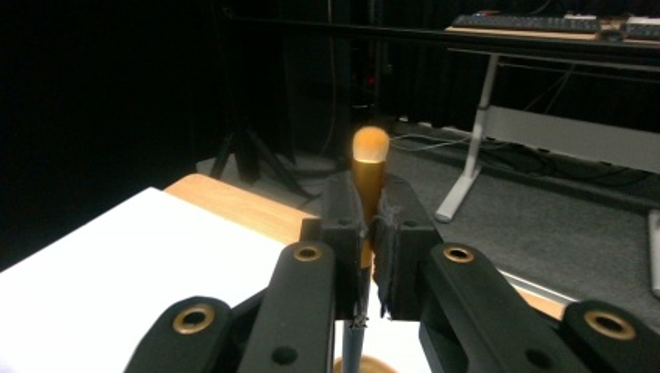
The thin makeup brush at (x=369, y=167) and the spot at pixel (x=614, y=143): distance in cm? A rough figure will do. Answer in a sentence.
The spot at pixel (x=614, y=143) lies at a distance from the thin makeup brush at (x=369, y=167) of about 167 cm.
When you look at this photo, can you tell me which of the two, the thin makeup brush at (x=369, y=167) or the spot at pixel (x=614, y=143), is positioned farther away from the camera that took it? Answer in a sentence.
Depth comparison of the thin makeup brush at (x=369, y=167) and the spot at pixel (x=614, y=143): the farther is the spot at pixel (x=614, y=143).
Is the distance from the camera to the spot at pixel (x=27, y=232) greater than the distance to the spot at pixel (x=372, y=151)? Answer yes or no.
yes
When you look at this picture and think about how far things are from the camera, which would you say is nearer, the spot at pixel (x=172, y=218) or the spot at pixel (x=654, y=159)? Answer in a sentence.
Weighing the spot at pixel (x=172, y=218) against the spot at pixel (x=654, y=159) for camera distance, the nearer is the spot at pixel (x=172, y=218).
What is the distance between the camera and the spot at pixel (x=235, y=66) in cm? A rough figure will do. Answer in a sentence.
Along the camera's viewing axis, the spot at pixel (x=235, y=66) is 143 cm out.
